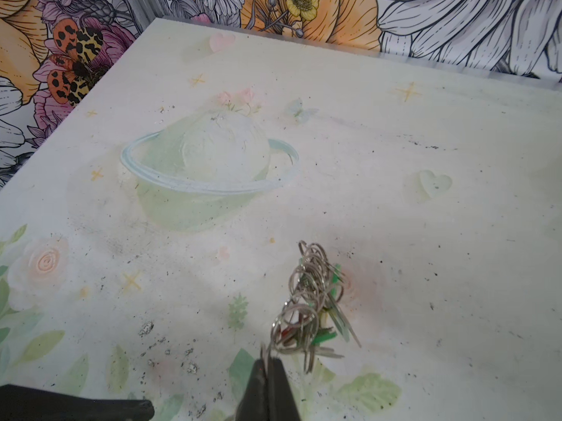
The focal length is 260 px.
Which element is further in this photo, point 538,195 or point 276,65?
point 276,65

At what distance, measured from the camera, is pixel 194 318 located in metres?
0.27

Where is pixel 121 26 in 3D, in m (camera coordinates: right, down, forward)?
(-0.337, -0.362, 0.547)

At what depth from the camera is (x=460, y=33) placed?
0.38 metres

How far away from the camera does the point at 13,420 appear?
0.387 feet

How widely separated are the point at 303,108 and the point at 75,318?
0.39 meters

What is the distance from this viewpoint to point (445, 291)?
0.26 m

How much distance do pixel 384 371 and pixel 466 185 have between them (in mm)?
211

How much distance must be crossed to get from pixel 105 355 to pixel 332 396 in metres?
0.24

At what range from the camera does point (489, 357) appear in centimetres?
23.0

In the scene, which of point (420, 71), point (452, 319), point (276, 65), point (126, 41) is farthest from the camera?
point (126, 41)

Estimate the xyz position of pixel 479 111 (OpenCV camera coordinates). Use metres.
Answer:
(0.246, -0.115, 0.345)

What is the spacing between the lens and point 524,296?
0.25 metres

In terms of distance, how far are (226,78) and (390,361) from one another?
0.44 m

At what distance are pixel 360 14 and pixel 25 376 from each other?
24.69 inches

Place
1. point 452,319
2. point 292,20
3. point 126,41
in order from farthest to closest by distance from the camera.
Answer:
point 126,41, point 292,20, point 452,319

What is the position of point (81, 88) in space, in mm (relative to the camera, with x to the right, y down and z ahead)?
(-402, -228, 511)

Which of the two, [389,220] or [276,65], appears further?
[276,65]

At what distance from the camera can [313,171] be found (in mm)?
336

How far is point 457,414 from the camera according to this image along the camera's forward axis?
0.21 meters

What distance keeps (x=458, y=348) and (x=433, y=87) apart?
30.7 cm

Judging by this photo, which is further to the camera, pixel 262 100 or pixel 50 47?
pixel 50 47

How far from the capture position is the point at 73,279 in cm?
31.2
